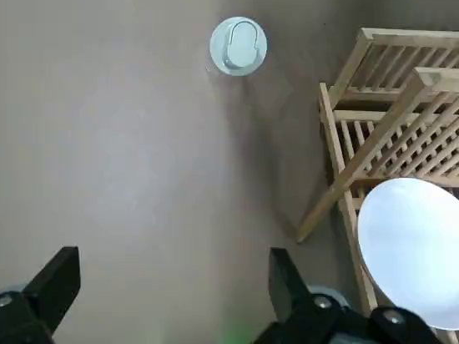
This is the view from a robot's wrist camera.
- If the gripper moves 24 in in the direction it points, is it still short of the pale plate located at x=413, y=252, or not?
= no
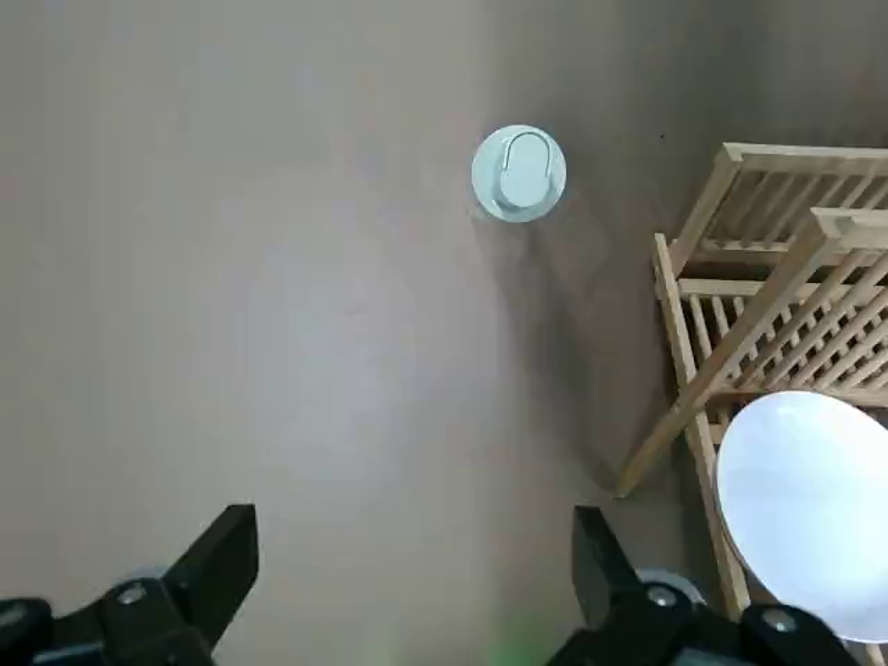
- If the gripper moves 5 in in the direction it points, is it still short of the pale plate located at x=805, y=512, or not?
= yes
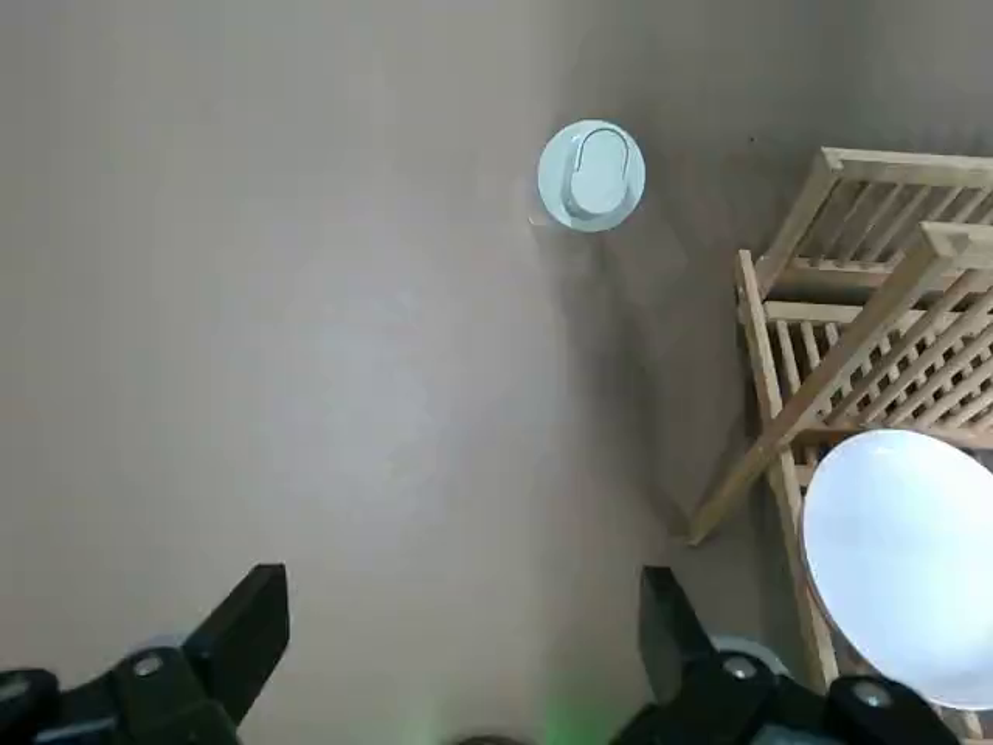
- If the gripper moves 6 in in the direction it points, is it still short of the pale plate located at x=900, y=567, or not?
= yes
